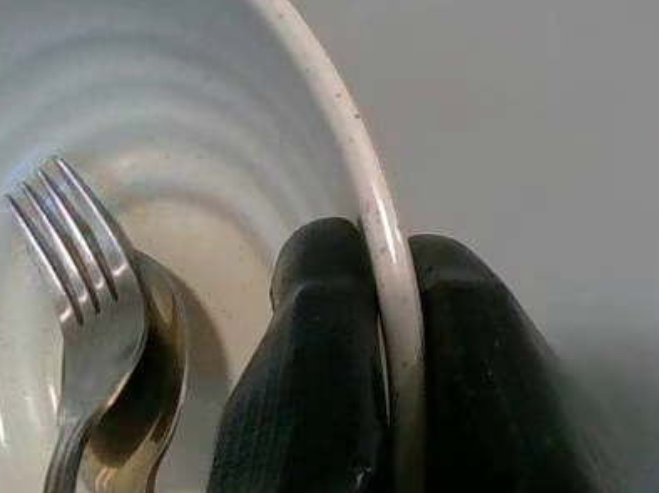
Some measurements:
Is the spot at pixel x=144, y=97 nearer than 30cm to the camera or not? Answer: yes
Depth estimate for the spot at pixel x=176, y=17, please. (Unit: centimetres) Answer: 12.1cm
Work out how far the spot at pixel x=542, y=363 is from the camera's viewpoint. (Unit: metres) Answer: 0.067m
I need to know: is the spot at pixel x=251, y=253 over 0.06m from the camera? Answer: yes
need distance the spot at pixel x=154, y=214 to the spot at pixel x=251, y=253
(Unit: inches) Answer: 1.1in
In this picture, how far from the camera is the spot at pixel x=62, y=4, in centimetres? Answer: 13.1cm
